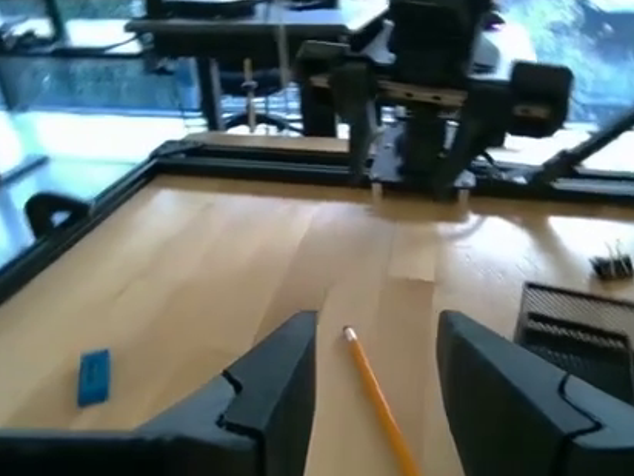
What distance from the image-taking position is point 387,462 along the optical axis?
30.8cm

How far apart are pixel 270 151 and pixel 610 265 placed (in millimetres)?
472

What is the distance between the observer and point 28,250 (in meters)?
0.516

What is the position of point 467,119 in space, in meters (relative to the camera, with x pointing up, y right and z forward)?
(0.078, 0.099, 0.327)

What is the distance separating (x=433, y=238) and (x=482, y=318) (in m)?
0.141

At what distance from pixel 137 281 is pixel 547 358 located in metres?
0.375

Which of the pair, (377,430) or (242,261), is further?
(242,261)

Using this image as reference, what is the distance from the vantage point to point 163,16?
3.377 feet

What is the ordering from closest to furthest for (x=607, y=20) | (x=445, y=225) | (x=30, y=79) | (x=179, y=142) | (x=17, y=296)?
(x=17, y=296) → (x=445, y=225) → (x=179, y=142) → (x=607, y=20) → (x=30, y=79)

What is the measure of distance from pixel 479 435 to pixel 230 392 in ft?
0.145

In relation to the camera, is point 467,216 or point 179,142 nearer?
point 467,216

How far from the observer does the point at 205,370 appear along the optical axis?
0.384 meters

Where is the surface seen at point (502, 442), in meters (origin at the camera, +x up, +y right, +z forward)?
(-0.031, 0.028, 0.074)

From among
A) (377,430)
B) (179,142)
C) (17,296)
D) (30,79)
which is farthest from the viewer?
(30,79)

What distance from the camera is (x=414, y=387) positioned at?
1.187 ft

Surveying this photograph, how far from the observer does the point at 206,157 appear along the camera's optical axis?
28.74 inches

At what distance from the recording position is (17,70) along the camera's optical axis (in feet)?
10.507

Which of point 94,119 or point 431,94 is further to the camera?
point 94,119

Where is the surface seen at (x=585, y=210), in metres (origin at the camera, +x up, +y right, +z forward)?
(0.033, 0.322, 0.587)

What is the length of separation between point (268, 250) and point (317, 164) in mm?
223

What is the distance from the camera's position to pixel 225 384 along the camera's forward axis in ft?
0.231

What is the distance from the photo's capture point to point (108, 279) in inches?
19.47

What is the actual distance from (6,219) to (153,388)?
2.637 metres
